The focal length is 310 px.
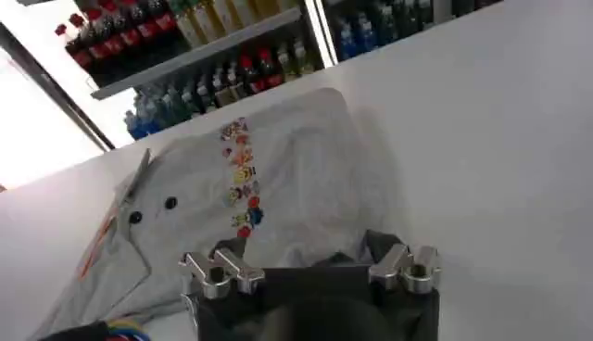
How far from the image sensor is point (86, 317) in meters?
0.27

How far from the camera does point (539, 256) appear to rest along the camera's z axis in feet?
0.61

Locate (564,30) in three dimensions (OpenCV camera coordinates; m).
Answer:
(0.295, -0.162, 0.338)

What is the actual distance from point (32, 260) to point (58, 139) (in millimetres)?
2254

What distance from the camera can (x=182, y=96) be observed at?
1.26 m

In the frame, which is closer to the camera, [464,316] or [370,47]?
[464,316]

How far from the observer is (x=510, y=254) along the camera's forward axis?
0.629 ft

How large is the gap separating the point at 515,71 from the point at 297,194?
0.26 m

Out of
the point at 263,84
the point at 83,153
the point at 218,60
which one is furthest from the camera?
the point at 83,153

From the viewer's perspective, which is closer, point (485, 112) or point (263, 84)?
point (485, 112)

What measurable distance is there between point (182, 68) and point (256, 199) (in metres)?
1.29

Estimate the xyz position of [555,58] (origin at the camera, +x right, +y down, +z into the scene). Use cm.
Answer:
(26.0, -11.9, 30.9)

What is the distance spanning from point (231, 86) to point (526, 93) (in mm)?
1100

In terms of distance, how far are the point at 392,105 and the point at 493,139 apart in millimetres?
115

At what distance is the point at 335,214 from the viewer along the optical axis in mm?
252

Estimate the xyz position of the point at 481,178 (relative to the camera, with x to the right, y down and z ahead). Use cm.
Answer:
(14.2, 0.2, 23.8)

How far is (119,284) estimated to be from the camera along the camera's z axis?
28.6 cm

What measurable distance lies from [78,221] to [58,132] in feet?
7.23

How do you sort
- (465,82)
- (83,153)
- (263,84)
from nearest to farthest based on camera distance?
(465,82) → (263,84) → (83,153)

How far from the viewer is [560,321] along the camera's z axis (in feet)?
0.53

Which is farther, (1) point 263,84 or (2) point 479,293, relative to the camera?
(1) point 263,84

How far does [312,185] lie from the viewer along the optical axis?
0.28 metres

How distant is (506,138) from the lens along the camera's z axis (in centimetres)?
25.9
